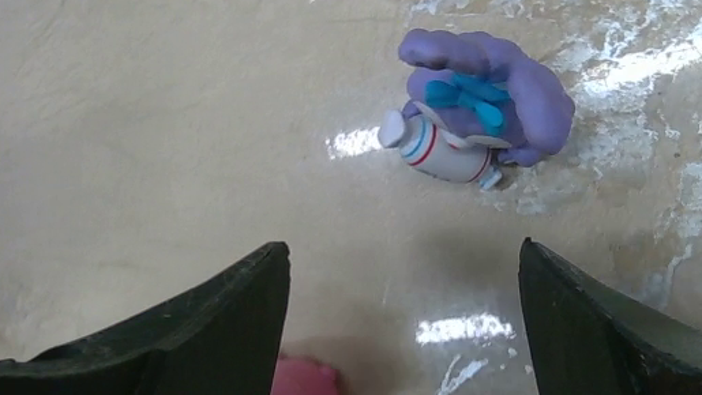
The left-right offset of the purple bunny at (525,119) with respect to the end effector is 24 mm to the right.
